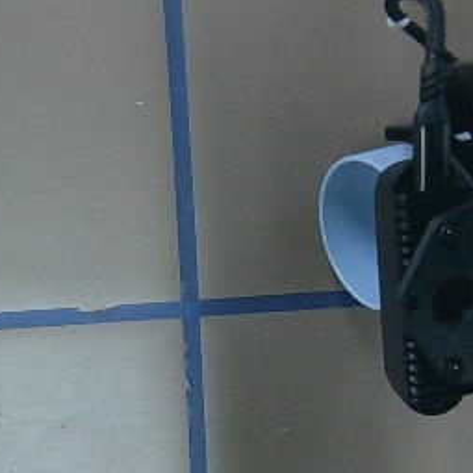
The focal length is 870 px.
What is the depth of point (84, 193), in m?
0.482
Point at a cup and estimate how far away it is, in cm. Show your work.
Location: (351, 217)
Edge pixels: (343, 283), (370, 151)
Size in the image = √((370 − 343)² + (283 − 151)²) = 135 px
Actual size ≈ 7.0 cm
Depth = focal length × actual size / size in the image = 870 × 7.0 / 135 = 45.1 cm
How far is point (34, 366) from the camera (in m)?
0.498
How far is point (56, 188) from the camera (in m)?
0.482
